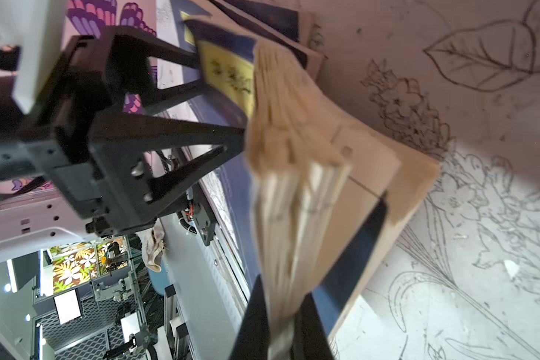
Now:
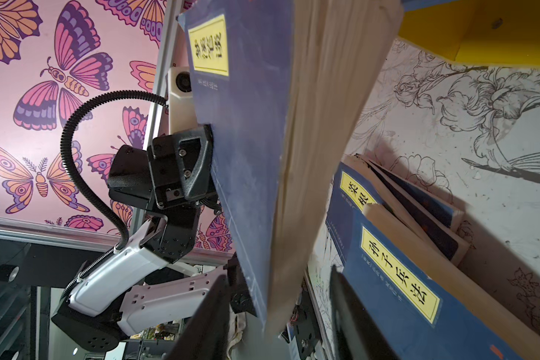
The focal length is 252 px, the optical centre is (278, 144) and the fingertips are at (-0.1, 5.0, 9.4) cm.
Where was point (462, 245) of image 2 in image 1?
[312, 57]
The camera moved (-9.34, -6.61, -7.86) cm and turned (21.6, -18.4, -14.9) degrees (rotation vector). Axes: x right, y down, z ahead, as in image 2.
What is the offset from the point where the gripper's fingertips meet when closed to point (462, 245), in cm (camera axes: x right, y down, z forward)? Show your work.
Same point in image 1: (312, 57)
Lens distortion: small, but non-square pixels can throw off triangulation
Depth ≈ 23.3 cm
Right of the camera ≈ 17.1 cm
Down from the camera ≈ 8.8 cm
Offset = (right, down, depth) − fingertips = (17.1, 8.8, 23.3) − (-0.1, 5.0, 9.4) = (17.2, 3.8, 13.9) cm
Would the fingertips close on that exact spot? no
